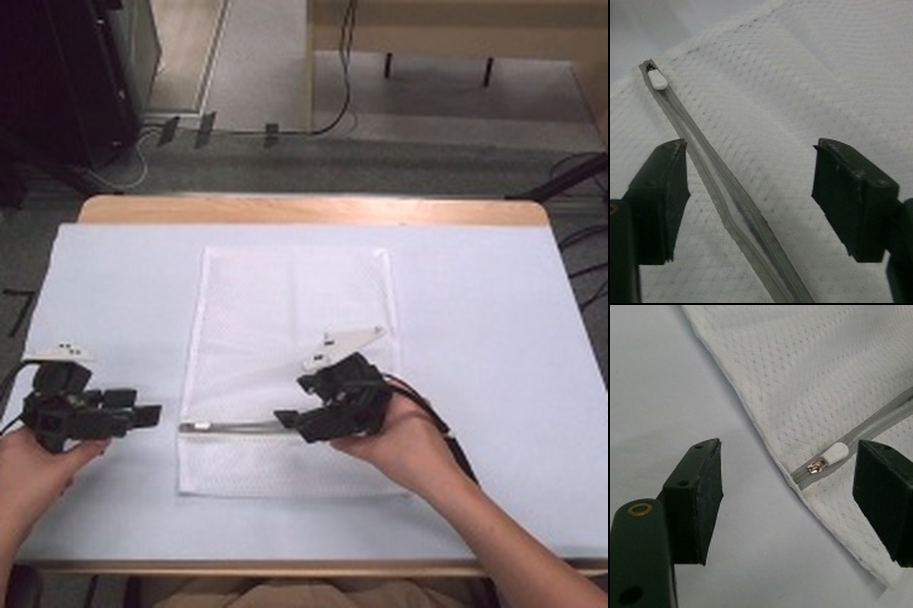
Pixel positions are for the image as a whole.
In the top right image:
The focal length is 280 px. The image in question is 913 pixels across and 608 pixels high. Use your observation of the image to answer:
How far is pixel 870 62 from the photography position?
0.203 m

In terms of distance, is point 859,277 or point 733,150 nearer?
point 859,277

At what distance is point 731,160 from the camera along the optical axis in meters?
0.171

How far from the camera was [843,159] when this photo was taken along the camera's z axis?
8.5 cm

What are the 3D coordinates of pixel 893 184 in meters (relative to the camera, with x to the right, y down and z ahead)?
(0.033, 0.009, 0.073)

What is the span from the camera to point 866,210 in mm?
74

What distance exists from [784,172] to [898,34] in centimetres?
14.3

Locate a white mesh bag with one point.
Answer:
[873, 95]

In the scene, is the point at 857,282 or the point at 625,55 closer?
the point at 857,282

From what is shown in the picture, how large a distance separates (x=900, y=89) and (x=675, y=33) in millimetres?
181

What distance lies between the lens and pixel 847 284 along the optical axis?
13.9cm

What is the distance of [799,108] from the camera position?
0.185m

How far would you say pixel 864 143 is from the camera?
171 millimetres

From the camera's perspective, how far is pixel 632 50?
0.724ft

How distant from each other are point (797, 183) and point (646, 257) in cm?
10.6

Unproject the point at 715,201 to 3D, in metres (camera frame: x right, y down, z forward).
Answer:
(-0.027, 0.029, 0.159)

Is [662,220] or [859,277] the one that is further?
[859,277]

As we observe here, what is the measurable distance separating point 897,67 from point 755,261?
163mm
